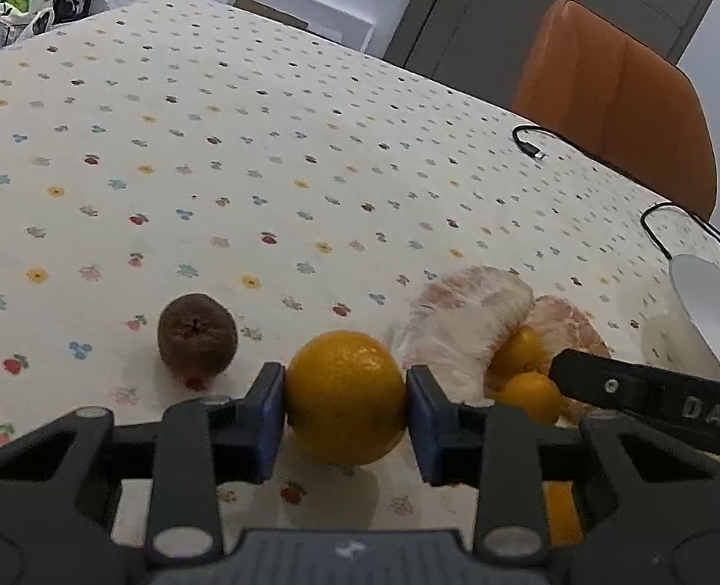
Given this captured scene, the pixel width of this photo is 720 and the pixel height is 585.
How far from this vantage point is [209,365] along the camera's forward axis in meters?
0.160

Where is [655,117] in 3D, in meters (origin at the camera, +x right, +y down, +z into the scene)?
(0.453, -0.258, 0.743)

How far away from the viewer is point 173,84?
12.19 inches

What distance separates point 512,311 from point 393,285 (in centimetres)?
5.6

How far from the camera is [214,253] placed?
0.215m

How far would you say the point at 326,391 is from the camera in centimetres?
13.4

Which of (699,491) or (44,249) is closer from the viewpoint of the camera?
(699,491)

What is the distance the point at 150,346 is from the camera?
169mm

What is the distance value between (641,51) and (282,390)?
0.835m

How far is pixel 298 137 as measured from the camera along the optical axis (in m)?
0.322

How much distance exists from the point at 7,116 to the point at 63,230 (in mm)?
89

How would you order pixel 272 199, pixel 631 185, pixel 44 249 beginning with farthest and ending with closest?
pixel 631 185, pixel 272 199, pixel 44 249

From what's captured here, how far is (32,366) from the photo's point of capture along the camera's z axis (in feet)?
0.469

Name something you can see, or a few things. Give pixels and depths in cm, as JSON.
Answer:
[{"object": "round orange citrus fruit", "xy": [344, 397], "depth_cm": 13.3}, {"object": "wrinkled brown round fruit", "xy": [196, 339], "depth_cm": 15.7}]

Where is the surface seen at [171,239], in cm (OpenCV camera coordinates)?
(-7.4, -2.0, 21.0)

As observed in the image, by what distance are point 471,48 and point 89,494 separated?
1.747 metres

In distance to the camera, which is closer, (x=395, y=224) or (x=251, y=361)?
(x=251, y=361)

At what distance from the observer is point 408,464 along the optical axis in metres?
0.177
